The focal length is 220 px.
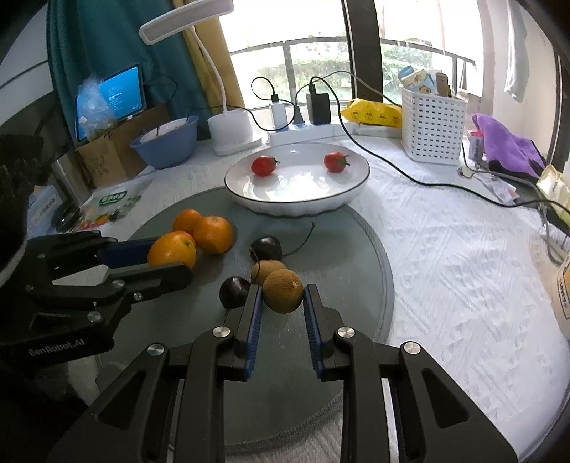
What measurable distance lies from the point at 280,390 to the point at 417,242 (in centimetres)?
17.1

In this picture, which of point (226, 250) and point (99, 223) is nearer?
point (226, 250)

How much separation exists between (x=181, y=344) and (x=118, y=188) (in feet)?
1.435

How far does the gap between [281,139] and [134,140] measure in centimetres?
33.6

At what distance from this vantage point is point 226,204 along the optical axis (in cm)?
27.0

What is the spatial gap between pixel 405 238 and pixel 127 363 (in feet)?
0.909

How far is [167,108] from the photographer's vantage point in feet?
1.601

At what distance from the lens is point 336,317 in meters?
0.092

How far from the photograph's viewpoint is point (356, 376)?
0.178ft

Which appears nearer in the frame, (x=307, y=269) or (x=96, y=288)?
(x=96, y=288)

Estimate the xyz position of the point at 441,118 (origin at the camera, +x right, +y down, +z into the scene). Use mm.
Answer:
(236, -171, 226)

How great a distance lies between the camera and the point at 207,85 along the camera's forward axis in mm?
394

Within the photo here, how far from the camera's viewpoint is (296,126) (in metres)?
0.407

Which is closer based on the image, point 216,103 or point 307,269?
point 307,269

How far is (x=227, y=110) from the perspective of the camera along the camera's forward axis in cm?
43.1

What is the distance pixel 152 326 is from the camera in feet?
0.505

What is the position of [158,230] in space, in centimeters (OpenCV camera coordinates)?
(-16.0, -0.3, 25.3)

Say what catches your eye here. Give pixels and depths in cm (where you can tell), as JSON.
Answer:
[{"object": "black cable", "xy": [427, 184]}, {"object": "white plate", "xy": [296, 208], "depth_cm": 19.8}, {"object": "brown round fruit", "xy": [283, 292], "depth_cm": 11.2}]
